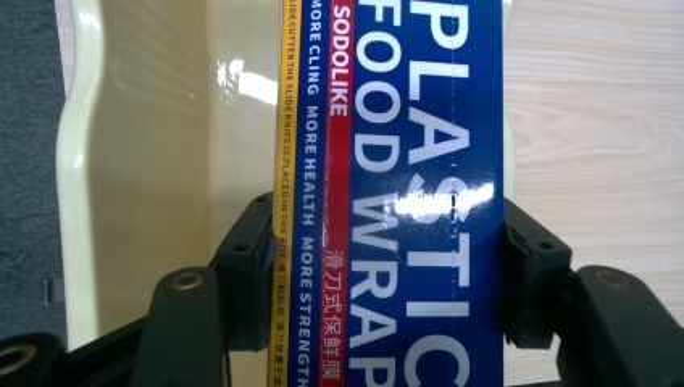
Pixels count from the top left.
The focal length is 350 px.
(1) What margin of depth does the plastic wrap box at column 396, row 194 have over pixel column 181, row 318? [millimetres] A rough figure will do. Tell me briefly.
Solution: The plastic wrap box at column 396, row 194 sits 26 millimeters further back.
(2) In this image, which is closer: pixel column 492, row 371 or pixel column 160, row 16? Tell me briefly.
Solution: Pixel column 492, row 371, it seems.
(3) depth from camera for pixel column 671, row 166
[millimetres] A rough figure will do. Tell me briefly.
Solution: 334 millimeters or so.
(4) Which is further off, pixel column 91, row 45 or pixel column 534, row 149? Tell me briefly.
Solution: The more distant is pixel column 534, row 149.
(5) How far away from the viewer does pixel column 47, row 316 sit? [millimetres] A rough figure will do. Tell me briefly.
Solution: It's about 951 millimeters away.
